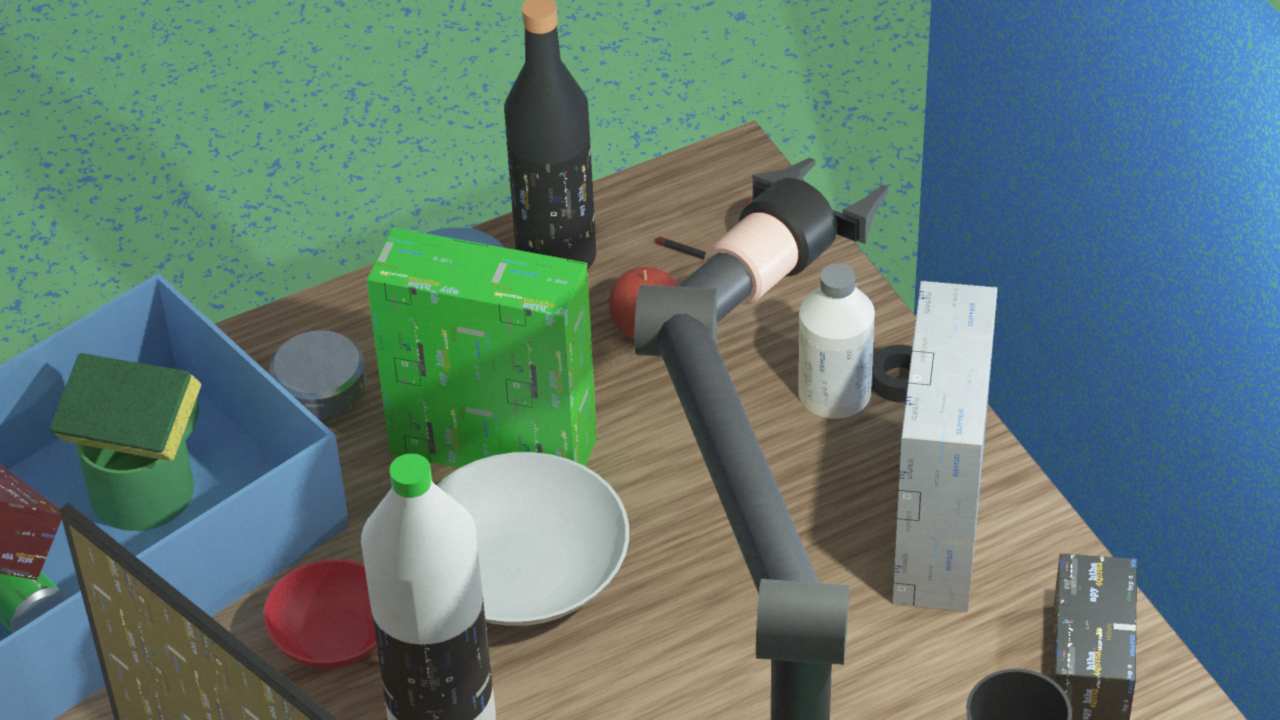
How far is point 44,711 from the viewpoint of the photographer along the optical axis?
2.452 metres

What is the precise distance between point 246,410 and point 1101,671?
786 millimetres

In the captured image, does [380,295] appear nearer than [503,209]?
Yes

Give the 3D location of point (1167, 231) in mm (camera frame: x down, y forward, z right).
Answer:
(-116, 2694, 475)

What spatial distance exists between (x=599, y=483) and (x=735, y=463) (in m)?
0.510

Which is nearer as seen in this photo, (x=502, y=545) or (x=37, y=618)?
(x=37, y=618)

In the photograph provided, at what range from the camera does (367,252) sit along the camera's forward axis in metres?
3.775

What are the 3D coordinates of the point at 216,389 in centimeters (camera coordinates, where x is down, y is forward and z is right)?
(2.6, 267.2, -37.8)

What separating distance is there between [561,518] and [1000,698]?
430 mm

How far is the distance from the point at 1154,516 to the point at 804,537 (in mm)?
506

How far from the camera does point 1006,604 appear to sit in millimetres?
2519

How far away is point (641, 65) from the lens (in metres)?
4.003

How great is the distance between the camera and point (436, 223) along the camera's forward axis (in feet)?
12.490

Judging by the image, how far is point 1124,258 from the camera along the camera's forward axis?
9.151 feet

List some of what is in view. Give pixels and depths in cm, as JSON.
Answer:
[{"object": "can", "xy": [321, 372], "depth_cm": 267.7}, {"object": "box", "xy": [481, 350], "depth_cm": 251.6}]

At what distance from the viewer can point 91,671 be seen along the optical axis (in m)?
2.464

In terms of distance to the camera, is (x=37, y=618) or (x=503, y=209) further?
(x=503, y=209)

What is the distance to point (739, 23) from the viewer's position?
13.308ft
